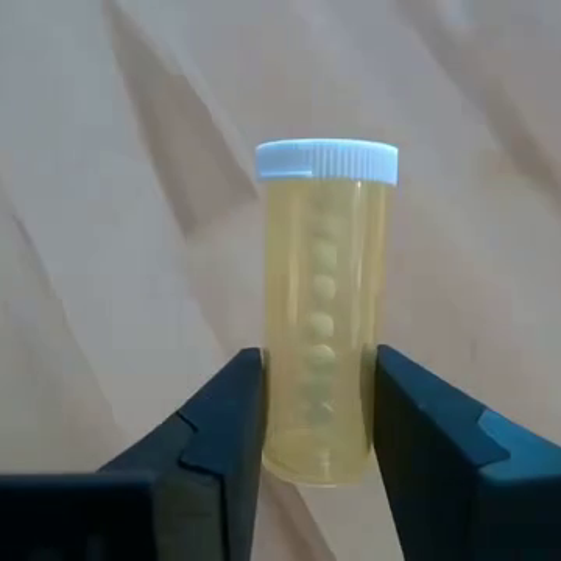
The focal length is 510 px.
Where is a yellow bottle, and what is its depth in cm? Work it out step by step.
Pixel: (329, 178)
Opposite edges: (326, 139), (326, 483)
Span in the image = 483 − 139 = 344 px
Real span ≈ 6.4 cm
Depth = focal length × real span ÷ span in the image = 510 × 6.4 ÷ 344 = 9.5 cm
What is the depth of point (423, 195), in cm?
17.3
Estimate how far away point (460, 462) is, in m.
0.063
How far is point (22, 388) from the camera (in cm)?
17.4
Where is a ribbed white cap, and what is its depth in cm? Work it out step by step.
Pixel: (298, 158)
Opposite edges: (256, 158), (397, 163)
Span in the image = √((397 − 256)² + (163 − 158)²) = 141 px
Real span ≈ 2.7 cm
Depth = focal length × real span ÷ span in the image = 510 × 2.7 ÷ 141 = 9.8 cm
